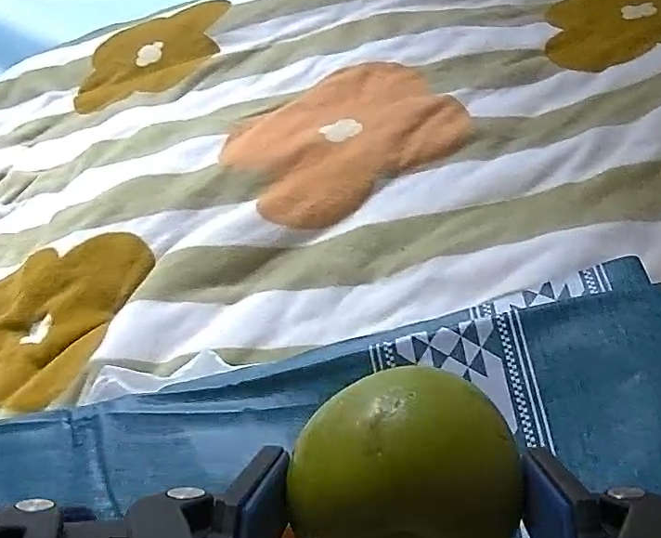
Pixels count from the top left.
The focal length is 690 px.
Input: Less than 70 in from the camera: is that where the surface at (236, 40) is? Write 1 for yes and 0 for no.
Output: 1
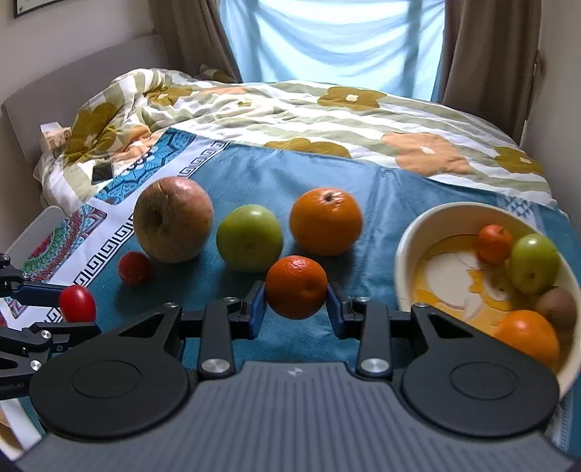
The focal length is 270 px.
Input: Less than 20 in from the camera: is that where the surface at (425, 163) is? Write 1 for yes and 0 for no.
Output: 0
